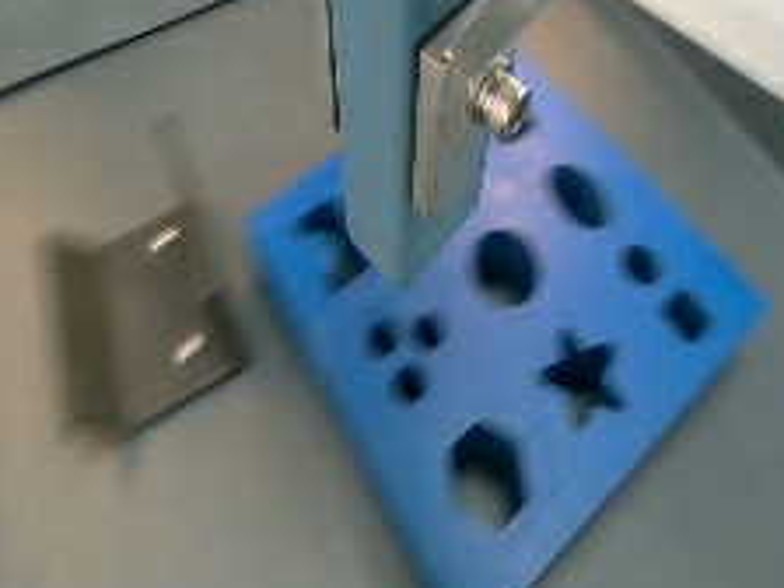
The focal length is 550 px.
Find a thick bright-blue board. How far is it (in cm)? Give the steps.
Position in the image: (575, 316)
Endpoints: (352, 443), (637, 169)
Size in the image = √((637 - 352)² + (443 - 169)²) = 395 px
Physical size ≈ 23.1 cm
Depth = focal length · physical size / size in the image = 550 · 23.1 / 395 = 32.2 cm
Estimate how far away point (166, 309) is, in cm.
38.5
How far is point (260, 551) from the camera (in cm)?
31.9
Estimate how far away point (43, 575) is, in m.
0.32
